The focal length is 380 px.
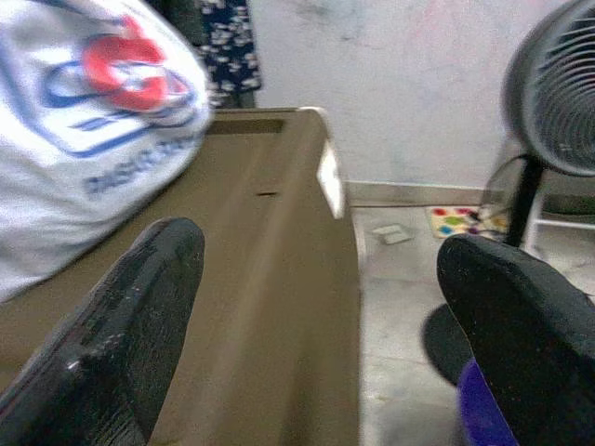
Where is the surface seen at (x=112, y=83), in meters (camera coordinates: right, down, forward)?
(-0.124, -0.093, 0.251)

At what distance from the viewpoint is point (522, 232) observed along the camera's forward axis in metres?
0.77

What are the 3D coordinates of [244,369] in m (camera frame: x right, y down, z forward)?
(-0.024, 0.065, 0.166)

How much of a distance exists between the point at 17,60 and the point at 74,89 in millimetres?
32

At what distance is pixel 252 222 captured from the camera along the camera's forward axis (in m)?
0.25

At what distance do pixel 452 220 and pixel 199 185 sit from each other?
1.26 metres

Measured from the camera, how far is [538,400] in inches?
2.55

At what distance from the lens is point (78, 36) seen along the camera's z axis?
0.779 feet

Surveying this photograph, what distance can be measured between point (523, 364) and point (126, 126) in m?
0.27

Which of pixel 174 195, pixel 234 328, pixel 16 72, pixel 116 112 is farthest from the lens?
pixel 174 195

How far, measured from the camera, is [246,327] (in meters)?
0.18

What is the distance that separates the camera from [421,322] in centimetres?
104.9

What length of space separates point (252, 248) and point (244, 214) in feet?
0.15

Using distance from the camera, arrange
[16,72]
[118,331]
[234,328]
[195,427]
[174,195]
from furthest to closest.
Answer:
[174,195] → [16,72] → [234,328] → [195,427] → [118,331]

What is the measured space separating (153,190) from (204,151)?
9.9 cm

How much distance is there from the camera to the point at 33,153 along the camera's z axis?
0.681ft

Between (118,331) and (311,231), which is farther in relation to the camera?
(311,231)

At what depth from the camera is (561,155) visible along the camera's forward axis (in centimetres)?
56.4

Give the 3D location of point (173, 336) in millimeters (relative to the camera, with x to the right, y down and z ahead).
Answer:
(-27, 25, 80)

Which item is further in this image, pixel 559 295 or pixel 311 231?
pixel 311 231

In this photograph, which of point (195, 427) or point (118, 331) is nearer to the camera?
point (118, 331)

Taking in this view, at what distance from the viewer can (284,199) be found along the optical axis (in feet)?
0.84

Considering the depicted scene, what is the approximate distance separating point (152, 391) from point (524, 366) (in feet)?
0.23
